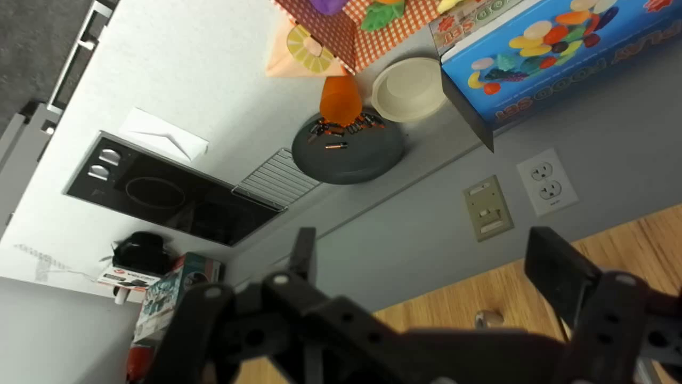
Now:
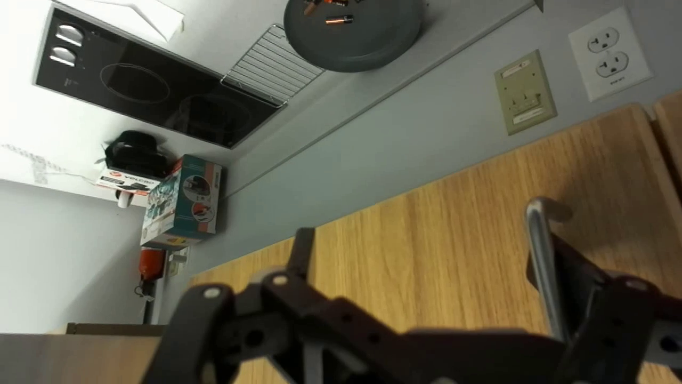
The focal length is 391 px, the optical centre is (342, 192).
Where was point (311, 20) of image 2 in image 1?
[314, 146]
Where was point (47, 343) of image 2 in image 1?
out of view
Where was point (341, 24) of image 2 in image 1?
[338, 149]
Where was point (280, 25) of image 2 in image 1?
[288, 149]
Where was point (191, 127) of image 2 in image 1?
[195, 227]
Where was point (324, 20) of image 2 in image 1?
[324, 146]
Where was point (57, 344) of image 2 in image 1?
out of view
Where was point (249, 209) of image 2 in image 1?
hidden
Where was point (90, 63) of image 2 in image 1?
[119, 177]
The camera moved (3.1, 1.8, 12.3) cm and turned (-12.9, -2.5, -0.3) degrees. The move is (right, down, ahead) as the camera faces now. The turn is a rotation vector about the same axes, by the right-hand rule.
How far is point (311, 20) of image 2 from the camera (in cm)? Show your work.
Match in image 1: (314, 146)
Lens distortion: small
With the camera's turn undone = (314, 146) rotated by (12.9, 2.5, 0.3) degrees = (331, 53)
Shift in y = 53 - 20 = 33 px
Pixels from centre = 53 - 192 = -139 px
Depth = (focal length * move down - pixels from centre * move ahead) / shift = (391 * 1.8 - (-139) * 12.3) / 33 = (703.8 - (-1709.7)) / 33 = 2413.5 / 33 = 73.1 cm
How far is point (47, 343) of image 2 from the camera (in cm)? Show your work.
Match in image 1: out of view, so can't triangulate
Depth by eye ~ 39.9 cm
